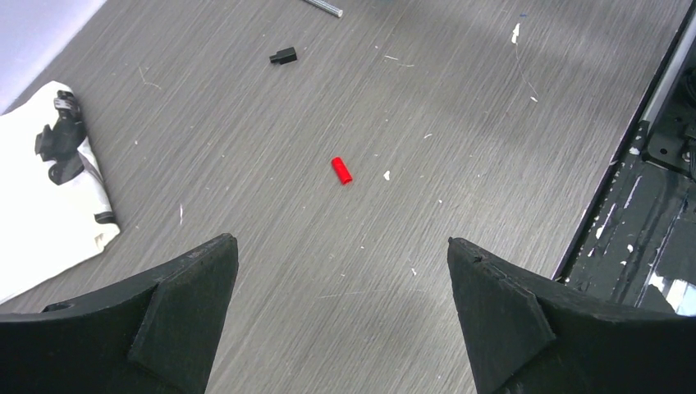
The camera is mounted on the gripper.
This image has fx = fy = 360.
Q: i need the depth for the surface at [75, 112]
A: 17.7 inches.
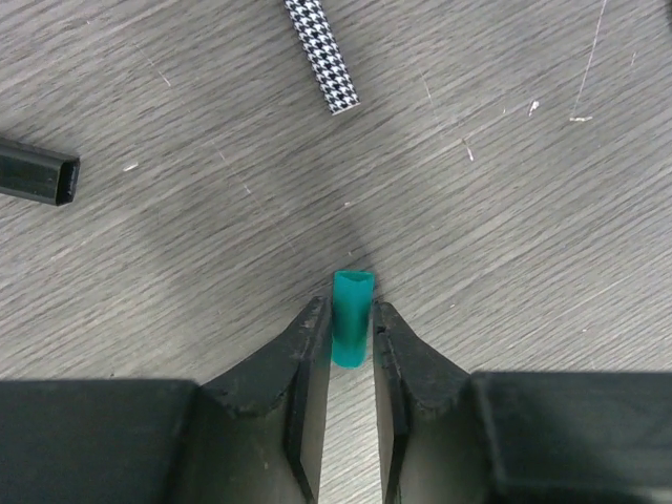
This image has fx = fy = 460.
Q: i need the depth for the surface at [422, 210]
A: 5.8 inches.
